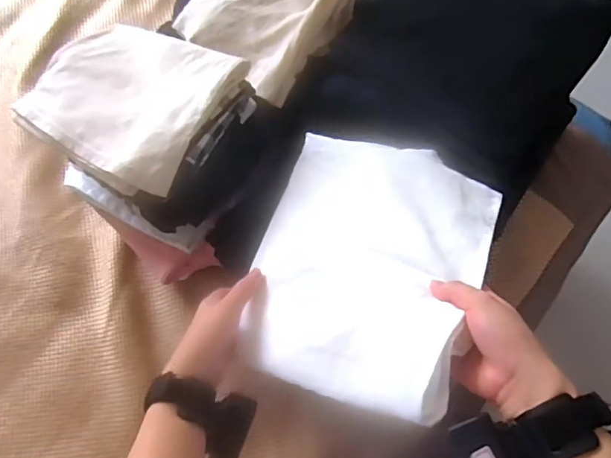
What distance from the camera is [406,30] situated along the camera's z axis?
655 millimetres

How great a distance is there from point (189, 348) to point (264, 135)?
1.010 feet

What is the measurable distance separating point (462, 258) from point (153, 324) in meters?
0.513

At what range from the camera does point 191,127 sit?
532 millimetres

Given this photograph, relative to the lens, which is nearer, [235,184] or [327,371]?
[327,371]

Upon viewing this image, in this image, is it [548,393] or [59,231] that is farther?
[59,231]

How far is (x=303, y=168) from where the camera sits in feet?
1.836

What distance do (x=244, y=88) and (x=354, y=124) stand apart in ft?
0.589

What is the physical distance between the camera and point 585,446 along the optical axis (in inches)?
12.74

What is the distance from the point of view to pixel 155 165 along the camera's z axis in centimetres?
52.9

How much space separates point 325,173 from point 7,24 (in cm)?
79.6

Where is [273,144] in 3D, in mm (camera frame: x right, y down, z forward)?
(-41, -108, 660)

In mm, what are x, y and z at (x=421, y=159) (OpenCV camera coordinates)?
(115, -69, 508)

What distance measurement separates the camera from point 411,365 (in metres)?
0.384

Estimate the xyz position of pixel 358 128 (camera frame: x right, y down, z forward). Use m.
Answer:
(0.070, -0.135, 0.688)

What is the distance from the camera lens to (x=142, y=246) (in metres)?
0.718

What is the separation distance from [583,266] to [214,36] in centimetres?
187.5

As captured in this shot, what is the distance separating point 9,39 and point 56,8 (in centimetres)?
10.3

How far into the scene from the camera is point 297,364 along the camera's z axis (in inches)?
17.25

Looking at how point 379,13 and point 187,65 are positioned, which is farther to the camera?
point 379,13

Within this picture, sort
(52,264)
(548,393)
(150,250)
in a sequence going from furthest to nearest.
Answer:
(52,264)
(150,250)
(548,393)

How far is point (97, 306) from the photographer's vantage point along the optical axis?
30.95 inches

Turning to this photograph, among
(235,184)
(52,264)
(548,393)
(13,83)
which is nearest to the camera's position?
(548,393)
